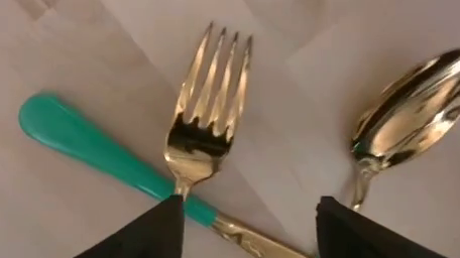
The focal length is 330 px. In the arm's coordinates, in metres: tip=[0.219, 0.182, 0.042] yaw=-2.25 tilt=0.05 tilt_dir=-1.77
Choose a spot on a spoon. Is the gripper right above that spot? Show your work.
Spoon: pixel (416, 112)
Going straight down, the gripper lands at: (239, 162)
Offset right in the image ≈ 0.070 m
Offset up in the image ≈ 0.025 m
Image right, in the arm's axes = (cos(yaw), sin(yaw)) = (cos(-2.25), sin(-2.25)) = (-0.628, -0.778)
Image up, in the arm's axes = (-sin(yaw), cos(yaw)) = (0.778, -0.628)
Move = offset right × image right + offset up × image up = 0.070 × (-0.628, -0.778) + 0.025 × (0.778, -0.628) = (-0.025, -0.070) m
New position = tip + move = (0.219, 0.182) + (-0.025, -0.070) = (0.194, 0.112) m
Length of the move = √((-0.025)² + (-0.070)²) = 0.074 m
Lined up (within 0.02 m)? 0.074 ≥ 0.02, so no
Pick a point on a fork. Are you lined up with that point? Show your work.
Fork: pixel (203, 128)
Going straight down, the gripper lands at: (239, 162)
Offset right in the image ≈ -0.016 m
Offset up in the image ≈ 0.021 m
Image right, in the arm's axes = (cos(yaw), sin(yaw)) = (cos(-2.25), sin(-2.25)) = (-0.628, -0.778)
Image up, in the arm's axes = (-sin(yaw), cos(yaw)) = (0.778, -0.628)
Move = offset right × image right + offset up × image up = -0.016 × (-0.628, -0.778) + 0.021 × (0.778, -0.628) = (0.026, -0.001) m
New position = tip + move = (0.219, 0.182) + (0.026, -0.001) = (0.245, 0.181) m
Length of the move = √(0.026² + (-0.001)²) = 0.026 m
Lined up (within 0.02 m)? 0.026 ≥ 0.02, so no
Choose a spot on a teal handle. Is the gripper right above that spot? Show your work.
Teal handle: pixel (54, 124)
Going straight down, the gripper lands at: (239, 162)
Offset right in the image ≈ -0.077 m
Offset up in the image ≈ 0.020 m
Image right, in the arm's axes = (cos(yaw), sin(yaw)) = (cos(-2.25), sin(-2.25)) = (-0.628, -0.778)
Image up, in the arm's axes = (-sin(yaw), cos(yaw)) = (0.778, -0.628)
Move = offset right × image right + offset up × image up = -0.077 × (-0.628, -0.778) + 0.020 × (0.778, -0.628) = (0.064, 0.047) m
New position = tip + move = (0.219, 0.182) + (0.064, 0.047) = (0.283, 0.229) m
Length of the move = √(0.064² + 0.047²) = 0.079 m
Lined up (within 0.02 m)? 0.079 ≥ 0.02, so no
